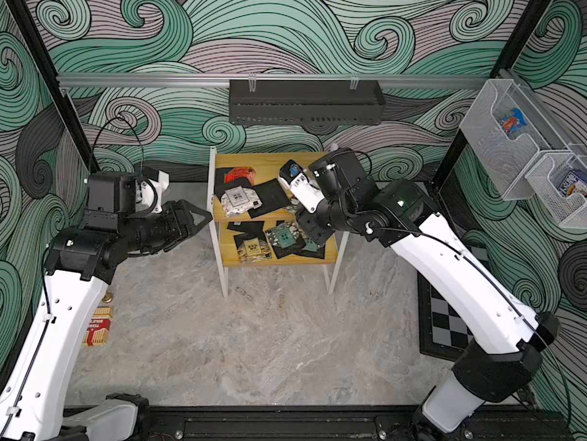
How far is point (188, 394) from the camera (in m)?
0.805
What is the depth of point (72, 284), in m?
0.434
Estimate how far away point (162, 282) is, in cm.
99.3
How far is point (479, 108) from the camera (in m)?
0.927
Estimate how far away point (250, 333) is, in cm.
89.7
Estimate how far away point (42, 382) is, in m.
0.384
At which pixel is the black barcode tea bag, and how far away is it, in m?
(250, 232), 0.901 m
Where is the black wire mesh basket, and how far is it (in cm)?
(257, 102), 97.1 cm
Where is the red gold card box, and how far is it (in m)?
(98, 324), 0.891 m
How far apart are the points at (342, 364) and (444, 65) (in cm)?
83.0
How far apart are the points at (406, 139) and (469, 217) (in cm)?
31.2
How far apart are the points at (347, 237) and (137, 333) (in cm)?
57.2
